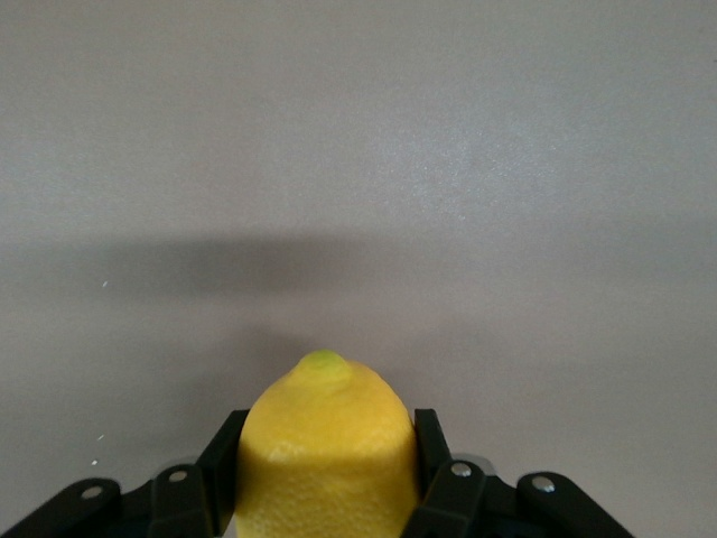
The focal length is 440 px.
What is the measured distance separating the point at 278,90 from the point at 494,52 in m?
0.104

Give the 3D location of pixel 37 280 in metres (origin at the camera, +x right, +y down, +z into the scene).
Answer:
(-0.165, 0.005, 0.219)

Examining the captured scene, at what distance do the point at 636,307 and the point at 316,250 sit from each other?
0.545 feet

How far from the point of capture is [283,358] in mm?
224

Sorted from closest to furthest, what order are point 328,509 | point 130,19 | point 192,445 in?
1. point 328,509
2. point 130,19
3. point 192,445

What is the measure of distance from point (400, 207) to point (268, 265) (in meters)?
0.072

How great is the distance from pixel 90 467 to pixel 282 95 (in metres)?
0.222

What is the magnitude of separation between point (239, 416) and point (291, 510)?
0.041 meters

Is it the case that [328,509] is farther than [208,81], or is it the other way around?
[208,81]

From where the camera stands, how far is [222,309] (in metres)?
0.221

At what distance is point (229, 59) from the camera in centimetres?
20.5

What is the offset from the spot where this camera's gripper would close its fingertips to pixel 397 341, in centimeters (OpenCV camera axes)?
(2.9, -2.4, 5.9)

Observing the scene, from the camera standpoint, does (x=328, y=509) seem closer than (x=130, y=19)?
Yes

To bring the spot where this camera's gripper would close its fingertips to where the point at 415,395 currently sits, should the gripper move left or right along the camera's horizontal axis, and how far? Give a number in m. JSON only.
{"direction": "right", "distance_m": 0.039}

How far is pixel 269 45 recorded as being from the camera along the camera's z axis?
20.4 cm

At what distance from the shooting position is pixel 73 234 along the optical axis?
216 millimetres

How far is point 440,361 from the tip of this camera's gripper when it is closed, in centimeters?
8.1

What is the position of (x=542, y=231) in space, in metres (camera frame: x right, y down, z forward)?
(0.090, -0.020, 0.215)

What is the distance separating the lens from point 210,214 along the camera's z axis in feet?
0.704

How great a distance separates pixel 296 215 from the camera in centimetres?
21.5

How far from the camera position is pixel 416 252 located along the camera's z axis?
217mm

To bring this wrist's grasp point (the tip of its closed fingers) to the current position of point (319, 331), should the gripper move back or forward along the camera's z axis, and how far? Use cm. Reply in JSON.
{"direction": "forward", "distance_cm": 5.9}

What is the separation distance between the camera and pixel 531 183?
212 mm

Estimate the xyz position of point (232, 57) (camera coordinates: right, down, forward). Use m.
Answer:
(-0.061, -0.101, 0.205)

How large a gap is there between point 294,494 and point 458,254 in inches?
5.41

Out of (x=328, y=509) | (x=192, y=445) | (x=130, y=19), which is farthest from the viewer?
(x=192, y=445)
